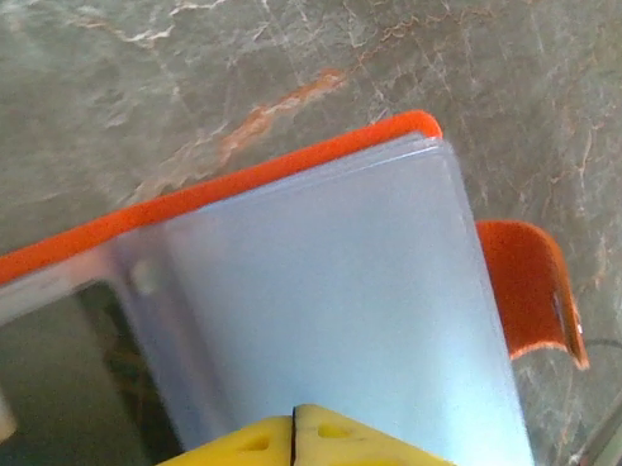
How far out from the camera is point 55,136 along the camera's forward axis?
0.094 m

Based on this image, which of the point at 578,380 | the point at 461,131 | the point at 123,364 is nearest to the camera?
the point at 123,364

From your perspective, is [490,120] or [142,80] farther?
[490,120]

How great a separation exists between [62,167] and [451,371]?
3.90 inches

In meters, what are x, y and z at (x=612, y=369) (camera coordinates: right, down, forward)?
(0.184, 0.083, 0.304)

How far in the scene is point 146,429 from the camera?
9.2cm

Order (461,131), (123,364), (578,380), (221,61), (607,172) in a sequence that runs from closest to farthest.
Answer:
(123,364) → (221,61) → (461,131) → (578,380) → (607,172)

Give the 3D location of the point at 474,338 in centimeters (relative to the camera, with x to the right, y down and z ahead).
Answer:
(4.2, 2.7, 12.8)

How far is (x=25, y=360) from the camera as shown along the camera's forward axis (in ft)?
0.264

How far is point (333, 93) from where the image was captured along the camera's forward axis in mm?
149

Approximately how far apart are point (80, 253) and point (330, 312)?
0.164ft

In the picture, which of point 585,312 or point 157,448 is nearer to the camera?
point 157,448

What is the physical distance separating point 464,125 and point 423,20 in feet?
0.141

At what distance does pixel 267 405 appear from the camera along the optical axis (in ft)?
0.314

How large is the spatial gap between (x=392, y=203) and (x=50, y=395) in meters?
0.078

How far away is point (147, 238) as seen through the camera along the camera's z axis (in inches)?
3.73

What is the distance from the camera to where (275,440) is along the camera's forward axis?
0.077 m

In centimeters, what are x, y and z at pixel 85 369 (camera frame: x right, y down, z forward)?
(-4.0, 2.4, 8.6)

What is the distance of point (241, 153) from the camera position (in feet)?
0.408

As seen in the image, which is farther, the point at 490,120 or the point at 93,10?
the point at 490,120

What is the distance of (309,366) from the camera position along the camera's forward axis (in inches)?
3.95

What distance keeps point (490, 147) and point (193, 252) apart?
16.0cm
